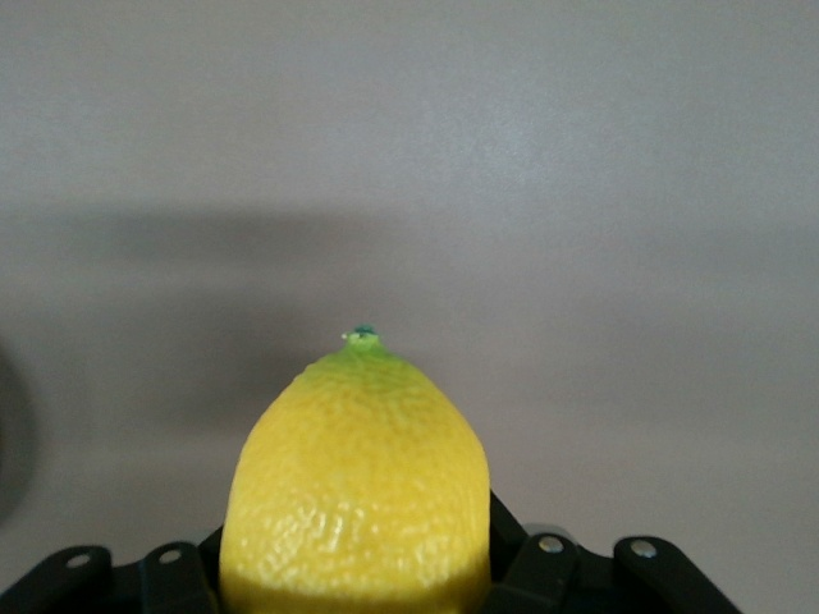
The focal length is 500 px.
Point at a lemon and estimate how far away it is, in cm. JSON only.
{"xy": [360, 499], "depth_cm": 8.8}
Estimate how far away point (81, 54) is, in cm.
25.8
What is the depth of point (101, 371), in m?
0.300
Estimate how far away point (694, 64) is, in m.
0.277
